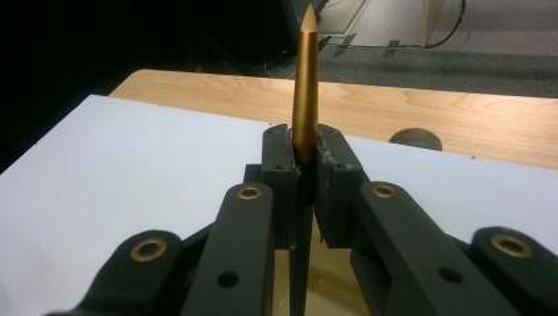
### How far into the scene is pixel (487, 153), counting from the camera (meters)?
Estimated at 0.26 m.

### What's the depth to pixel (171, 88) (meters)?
That's 0.50 m.

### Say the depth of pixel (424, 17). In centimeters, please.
Estimated at 131 cm.

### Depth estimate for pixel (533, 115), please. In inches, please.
Depth: 11 in.

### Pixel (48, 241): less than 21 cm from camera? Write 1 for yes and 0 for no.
0

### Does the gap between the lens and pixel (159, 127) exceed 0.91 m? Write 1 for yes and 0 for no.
0

